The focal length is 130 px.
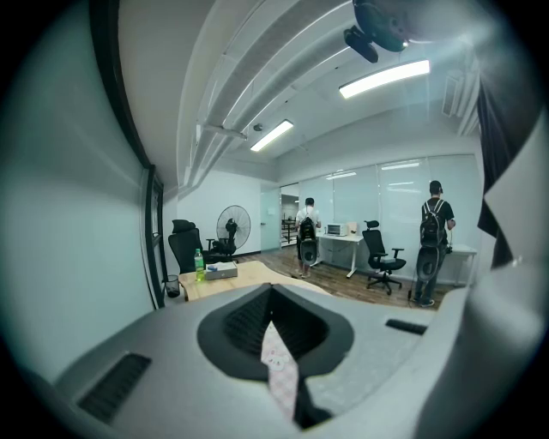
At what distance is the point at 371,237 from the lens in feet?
6.384

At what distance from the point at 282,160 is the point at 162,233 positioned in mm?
3829

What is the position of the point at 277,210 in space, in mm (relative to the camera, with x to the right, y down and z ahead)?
(144, -299, 4266)

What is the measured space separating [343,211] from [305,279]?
173.4cm

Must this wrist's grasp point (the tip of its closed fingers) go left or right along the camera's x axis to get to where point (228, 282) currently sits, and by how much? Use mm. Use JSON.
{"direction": "left", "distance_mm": 331}

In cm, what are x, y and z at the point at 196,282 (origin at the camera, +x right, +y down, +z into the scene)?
(-56.0, 45.9, 80.6)

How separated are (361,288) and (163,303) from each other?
2.782 metres

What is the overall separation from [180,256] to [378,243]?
3.027m

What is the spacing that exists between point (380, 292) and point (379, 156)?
2.538m

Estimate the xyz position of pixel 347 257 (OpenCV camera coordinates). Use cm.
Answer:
(167.8, 86.0, 261.4)

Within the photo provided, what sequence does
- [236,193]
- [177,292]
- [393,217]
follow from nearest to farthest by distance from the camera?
[177,292], [393,217], [236,193]

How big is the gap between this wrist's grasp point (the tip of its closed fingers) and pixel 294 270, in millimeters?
2852

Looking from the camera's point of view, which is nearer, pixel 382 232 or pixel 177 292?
pixel 177 292

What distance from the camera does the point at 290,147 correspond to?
339.6 centimetres

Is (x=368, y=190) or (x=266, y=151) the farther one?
(x=266, y=151)

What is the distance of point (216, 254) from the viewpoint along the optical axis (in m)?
2.640

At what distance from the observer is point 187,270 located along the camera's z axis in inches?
50.61

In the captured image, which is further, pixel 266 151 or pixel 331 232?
pixel 266 151

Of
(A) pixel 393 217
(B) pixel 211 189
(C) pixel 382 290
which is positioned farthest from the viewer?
(B) pixel 211 189

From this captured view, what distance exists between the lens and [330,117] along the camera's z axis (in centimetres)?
212.8

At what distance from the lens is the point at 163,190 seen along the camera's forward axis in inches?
66.63

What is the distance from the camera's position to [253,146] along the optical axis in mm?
2506

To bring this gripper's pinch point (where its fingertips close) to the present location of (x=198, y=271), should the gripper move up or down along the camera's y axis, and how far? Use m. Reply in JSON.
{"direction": "down", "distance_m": 0.332}

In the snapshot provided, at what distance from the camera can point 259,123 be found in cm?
204.8

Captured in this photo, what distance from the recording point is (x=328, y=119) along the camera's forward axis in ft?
7.260

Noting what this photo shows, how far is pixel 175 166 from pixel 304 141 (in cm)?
309.8

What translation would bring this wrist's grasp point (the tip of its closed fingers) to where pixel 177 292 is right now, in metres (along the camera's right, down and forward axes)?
(-1.275, 0.926, 1.249)
